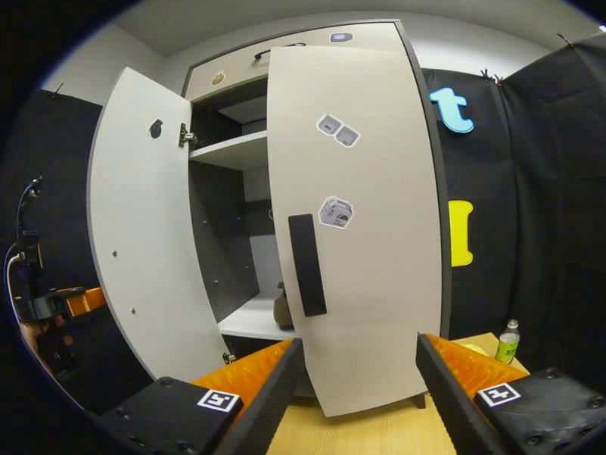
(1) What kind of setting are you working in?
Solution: I'm in an indoor space with pale walls partly covered by black sheets.
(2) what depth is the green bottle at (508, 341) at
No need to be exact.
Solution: 42 cm
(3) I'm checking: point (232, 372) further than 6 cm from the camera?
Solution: yep
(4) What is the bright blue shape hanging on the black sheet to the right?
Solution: A letter t
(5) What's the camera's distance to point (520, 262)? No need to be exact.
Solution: 78 cm
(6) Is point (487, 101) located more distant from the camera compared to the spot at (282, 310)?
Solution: yep
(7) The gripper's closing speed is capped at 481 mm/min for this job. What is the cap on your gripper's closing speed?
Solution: 481 mm/min
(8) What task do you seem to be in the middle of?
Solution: I seem to be opening or closing the doors of a cabinet, or reaching for something inside it.
